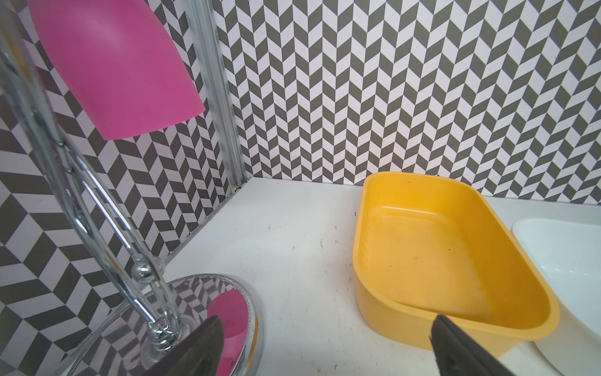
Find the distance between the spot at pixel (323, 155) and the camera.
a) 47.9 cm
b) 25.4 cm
a)
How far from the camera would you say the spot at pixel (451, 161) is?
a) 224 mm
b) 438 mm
b)
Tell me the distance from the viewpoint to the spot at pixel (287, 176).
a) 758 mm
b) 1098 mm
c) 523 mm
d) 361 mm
c)
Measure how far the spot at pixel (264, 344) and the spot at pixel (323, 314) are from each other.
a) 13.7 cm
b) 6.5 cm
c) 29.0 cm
b)
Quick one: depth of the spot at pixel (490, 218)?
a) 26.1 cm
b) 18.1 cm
a)
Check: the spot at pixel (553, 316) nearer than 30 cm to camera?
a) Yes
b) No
a)
